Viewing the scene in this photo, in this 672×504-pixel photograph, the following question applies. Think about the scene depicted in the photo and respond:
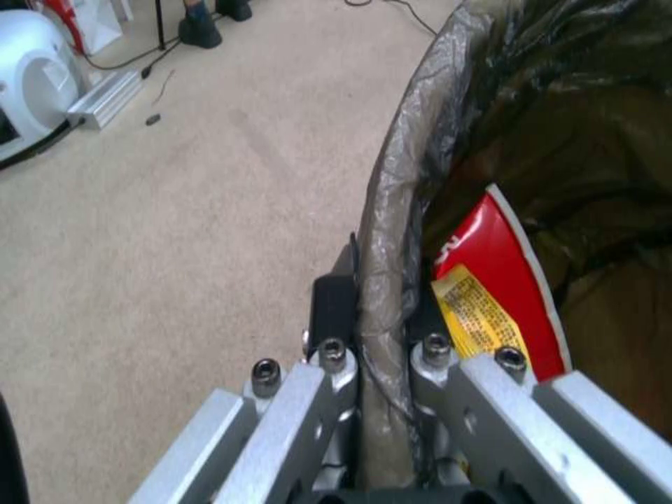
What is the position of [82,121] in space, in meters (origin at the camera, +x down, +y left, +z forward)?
(-0.320, 0.815, 1.104)

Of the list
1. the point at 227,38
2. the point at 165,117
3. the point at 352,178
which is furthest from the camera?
the point at 227,38

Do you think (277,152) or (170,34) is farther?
(170,34)

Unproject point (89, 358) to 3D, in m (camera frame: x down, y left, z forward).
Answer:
(0.149, 0.456, 0.632)

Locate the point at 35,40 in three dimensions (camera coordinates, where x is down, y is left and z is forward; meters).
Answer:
(-0.476, 0.892, 1.017)

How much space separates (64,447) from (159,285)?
0.851 feet

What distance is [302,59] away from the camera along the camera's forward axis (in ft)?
4.038

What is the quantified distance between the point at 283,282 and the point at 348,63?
29.50 inches

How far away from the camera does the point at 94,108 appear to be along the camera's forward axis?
1092 millimetres

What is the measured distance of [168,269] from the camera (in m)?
0.736

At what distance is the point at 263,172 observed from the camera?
0.893 m

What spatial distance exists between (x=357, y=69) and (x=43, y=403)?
3.437 ft

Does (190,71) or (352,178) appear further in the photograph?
(190,71)

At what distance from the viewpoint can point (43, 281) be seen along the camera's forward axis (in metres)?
0.751

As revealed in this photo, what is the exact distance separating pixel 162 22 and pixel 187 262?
41.71 inches

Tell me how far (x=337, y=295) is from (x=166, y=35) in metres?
1.687

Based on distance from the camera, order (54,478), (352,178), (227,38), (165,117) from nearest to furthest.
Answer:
(54,478)
(352,178)
(165,117)
(227,38)

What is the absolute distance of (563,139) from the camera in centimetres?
19.7

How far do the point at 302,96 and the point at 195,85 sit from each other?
1.338 ft

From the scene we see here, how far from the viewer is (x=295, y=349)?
60.0cm

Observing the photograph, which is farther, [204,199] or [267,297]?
[204,199]

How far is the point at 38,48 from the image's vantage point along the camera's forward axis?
1014mm

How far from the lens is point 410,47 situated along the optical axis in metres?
1.211
